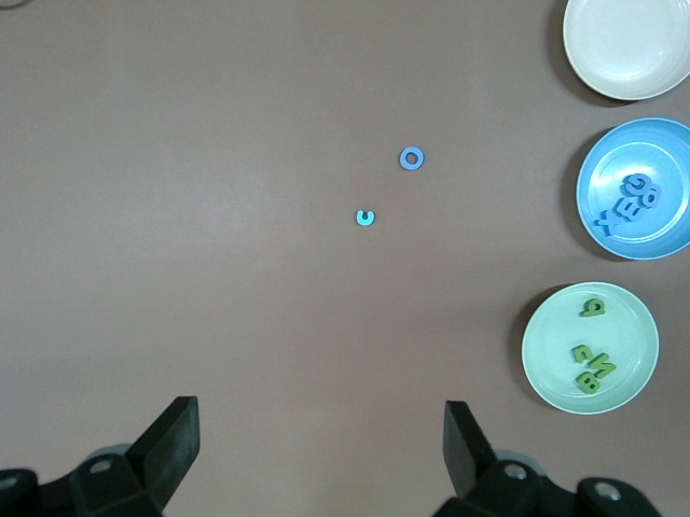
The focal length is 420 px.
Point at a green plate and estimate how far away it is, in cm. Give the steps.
Location: (590, 320)
Endpoints: (523, 348), (658, 348)
Size in the image = 658 - 523 = 135 px
True size ~ 19.3 cm
Distance from the camera = focal length * true size / size in the image = 420 * 19.3 / 135 = 60.0 cm
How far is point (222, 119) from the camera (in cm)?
61.0
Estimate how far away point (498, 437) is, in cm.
64.5
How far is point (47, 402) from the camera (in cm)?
65.6
